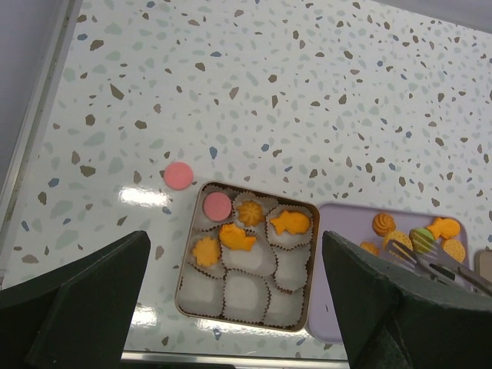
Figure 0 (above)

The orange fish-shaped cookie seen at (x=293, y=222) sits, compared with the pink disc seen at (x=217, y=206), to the right in the photo.
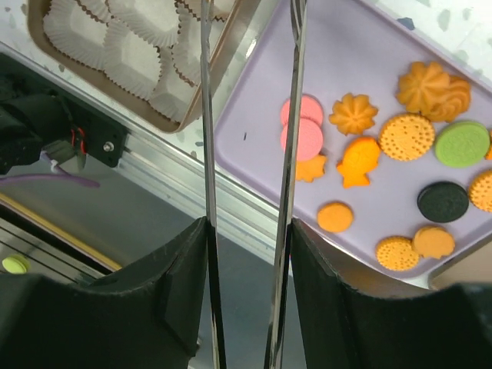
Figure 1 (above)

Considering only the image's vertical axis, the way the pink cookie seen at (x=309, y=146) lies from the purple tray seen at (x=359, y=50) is down.
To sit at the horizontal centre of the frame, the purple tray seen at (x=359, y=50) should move left.
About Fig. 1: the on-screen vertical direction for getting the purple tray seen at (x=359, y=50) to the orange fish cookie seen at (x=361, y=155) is down
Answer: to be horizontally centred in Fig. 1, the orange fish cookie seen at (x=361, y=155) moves left.
